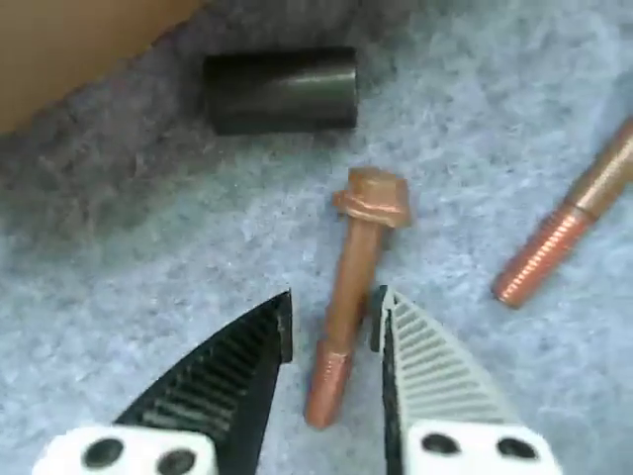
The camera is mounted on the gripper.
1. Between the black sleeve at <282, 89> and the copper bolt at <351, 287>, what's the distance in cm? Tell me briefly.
approx 5.0 cm
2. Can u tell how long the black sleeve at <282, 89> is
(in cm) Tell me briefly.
Around 3.1 cm, longest side.
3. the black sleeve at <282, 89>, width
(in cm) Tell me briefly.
Probably around 1.6 cm.
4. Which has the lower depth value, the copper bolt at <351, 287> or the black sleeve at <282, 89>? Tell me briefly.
I'd say the black sleeve.
